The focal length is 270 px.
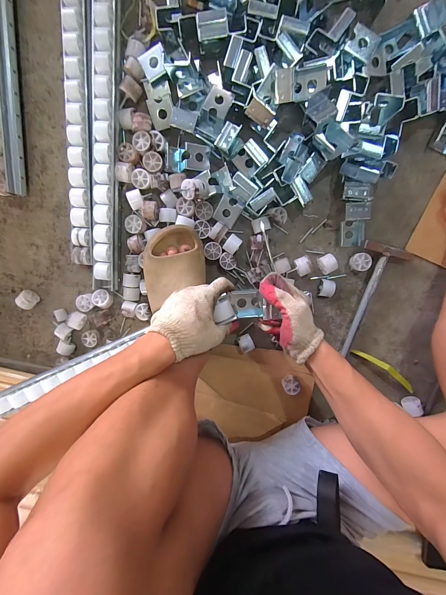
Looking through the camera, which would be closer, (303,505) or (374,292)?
(303,505)

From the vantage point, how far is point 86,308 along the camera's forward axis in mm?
553

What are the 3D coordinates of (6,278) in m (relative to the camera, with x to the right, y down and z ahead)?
(-0.462, -0.039, 0.572)

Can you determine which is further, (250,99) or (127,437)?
(250,99)

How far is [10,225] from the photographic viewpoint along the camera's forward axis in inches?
21.84

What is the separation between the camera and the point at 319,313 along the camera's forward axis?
55.4cm

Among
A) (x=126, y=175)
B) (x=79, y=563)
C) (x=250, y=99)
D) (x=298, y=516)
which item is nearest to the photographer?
(x=79, y=563)

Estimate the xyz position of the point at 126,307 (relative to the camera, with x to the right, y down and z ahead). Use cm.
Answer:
(-19.5, 1.9, 54.0)

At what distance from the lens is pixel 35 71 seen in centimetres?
49.7

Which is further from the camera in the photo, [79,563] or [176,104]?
[176,104]

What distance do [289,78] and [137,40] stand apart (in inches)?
11.16

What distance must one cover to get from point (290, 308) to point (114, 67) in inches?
20.15

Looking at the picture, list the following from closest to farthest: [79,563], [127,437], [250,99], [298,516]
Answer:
1. [79,563]
2. [127,437]
3. [298,516]
4. [250,99]

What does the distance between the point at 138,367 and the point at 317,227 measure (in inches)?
16.45

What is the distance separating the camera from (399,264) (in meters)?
0.54

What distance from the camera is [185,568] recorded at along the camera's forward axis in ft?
0.68

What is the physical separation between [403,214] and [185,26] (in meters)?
0.52

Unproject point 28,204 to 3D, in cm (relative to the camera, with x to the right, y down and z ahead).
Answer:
(-39.4, -18.7, 54.3)

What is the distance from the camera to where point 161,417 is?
27.9cm

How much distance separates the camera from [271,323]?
42.2 centimetres

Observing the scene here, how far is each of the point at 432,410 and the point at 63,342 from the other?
78.8cm

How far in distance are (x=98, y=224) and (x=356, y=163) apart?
489mm

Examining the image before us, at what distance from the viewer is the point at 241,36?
44.6cm
